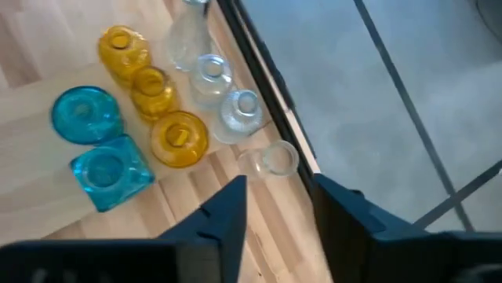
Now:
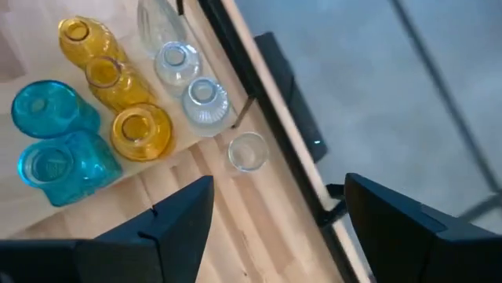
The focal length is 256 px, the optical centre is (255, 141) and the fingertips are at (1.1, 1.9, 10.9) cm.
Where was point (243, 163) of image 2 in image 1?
[276, 168]
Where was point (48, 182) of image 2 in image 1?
[103, 188]
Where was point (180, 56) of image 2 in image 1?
[218, 68]
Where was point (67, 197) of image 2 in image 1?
[110, 203]
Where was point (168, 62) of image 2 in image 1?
[206, 73]
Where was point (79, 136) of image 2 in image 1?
[126, 142]
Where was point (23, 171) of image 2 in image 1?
[81, 177]
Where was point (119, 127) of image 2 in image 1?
[162, 134]
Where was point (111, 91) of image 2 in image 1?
[156, 99]
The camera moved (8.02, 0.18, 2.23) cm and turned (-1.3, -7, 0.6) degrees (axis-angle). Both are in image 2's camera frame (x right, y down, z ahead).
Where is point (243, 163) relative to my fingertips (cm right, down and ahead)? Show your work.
Same point in image 1: (276, 168)
Lens distortion: small
With the camera's turn undone = (276, 168) rotated by (1.3, 7, -0.6) degrees = (308, 162)
Shift in x = 308 - 243 = 65 px
Pixels from centre = 308 - 255 = 53 px
Depth = (focal length * move right - pixels from centre * move ahead) / shift = (256 * 8.02 - 53 * 2.23) / 65 = (2053.12 - 118.19) / 65 = 1934.93 / 65 = 29.8 cm
Right of the camera = (x - centre x) * depth / focal length = (243 - 255) * 29.8 / 256 = -1.4 cm
Down from the camera = (y - centre y) * depth / focal length = (163 - 141) * 29.8 / 256 = 2.6 cm
From the fingertips = (right, down, depth) - fingertips = (-1.4, 2.6, 29.8) - (1.1, 1.9, 10.9) = (-2.5, 0.7, 18.9) cm
Would the fingertips close on that exact spot? no
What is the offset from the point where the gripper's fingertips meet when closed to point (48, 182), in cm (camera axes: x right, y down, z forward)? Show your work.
Same point in image 1: (103, 188)
Lens distortion: small
With the camera's turn undone = (103, 188) rotated by (1.3, 7, -0.6) degrees = (144, 181)
Shift in x = 144 - 48 = 96 px
Pixels from centre = 144 - 255 = -111 px
Depth = (focal length * move right - pixels from centre * move ahead) / shift = (256 * 8.02 - (-111) * 2.23) / 96 = (2053.12 - (-247.53)) / 96 = 2300.65 / 96 = 24.0 cm
Right of the camera: about -19.8 cm
Down from the camera: about 3.9 cm
From the fingertips = (right, down, depth) - fingertips = (-19.8, 3.9, 24.0) - (1.1, 1.9, 10.9) = (-20.9, 2.0, 13.1) cm
Would the fingertips close on that exact spot? no
